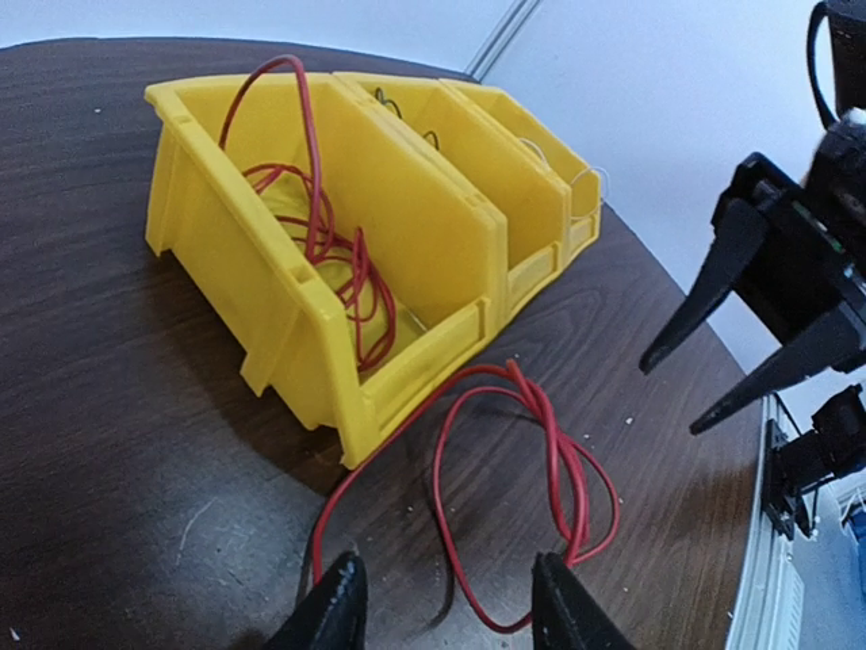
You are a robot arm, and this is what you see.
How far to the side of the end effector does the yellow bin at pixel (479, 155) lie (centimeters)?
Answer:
right by 2.3
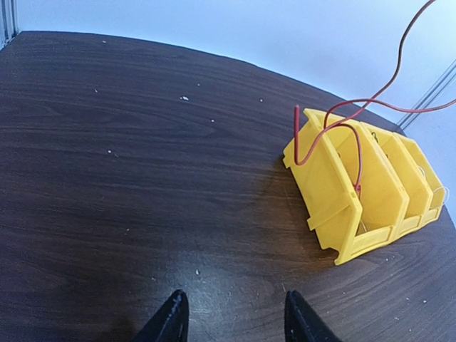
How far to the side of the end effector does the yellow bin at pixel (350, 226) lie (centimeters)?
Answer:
right by 11.2
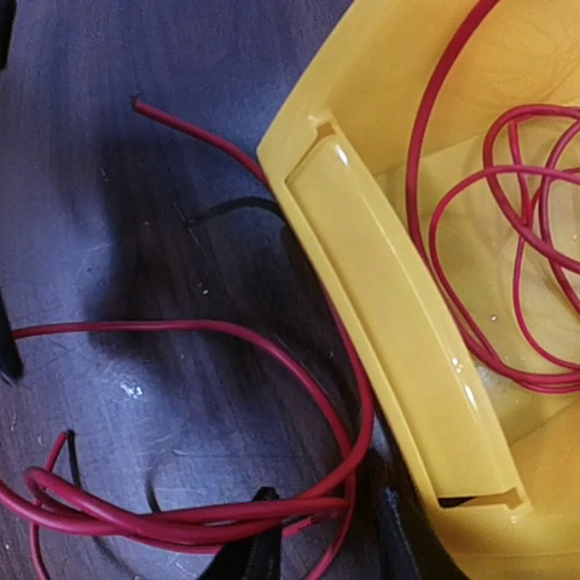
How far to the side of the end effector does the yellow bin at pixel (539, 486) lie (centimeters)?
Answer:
right by 4.8
